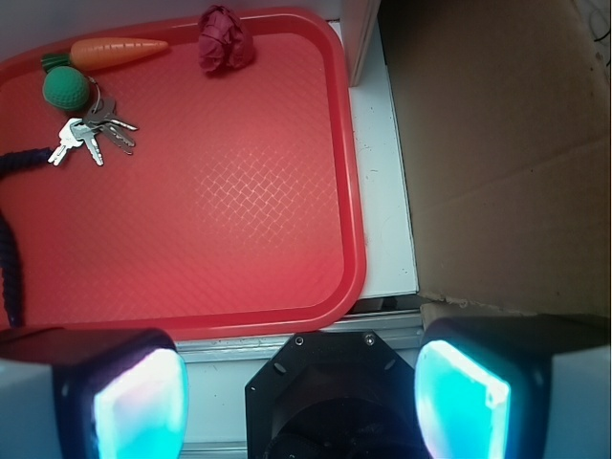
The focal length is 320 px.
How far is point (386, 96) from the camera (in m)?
0.295
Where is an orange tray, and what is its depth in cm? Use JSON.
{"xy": [240, 192], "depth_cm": 29.2}
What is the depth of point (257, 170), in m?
0.293
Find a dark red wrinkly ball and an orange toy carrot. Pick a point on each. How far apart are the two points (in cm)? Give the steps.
Dark red wrinkly ball: at (224, 40), depth ≈ 27.4 cm
Orange toy carrot: at (114, 51), depth ≈ 29.0 cm
Gap across the image ≈ 11.2 cm
Depth gap = 29.0 - 27.4 = 1.6 cm
Distance = √(gap across the image² + depth gap²) = √(11.2² + 1.6²) = 11.3 cm
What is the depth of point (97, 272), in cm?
28.5
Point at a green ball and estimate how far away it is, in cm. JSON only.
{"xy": [66, 88], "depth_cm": 28.2}
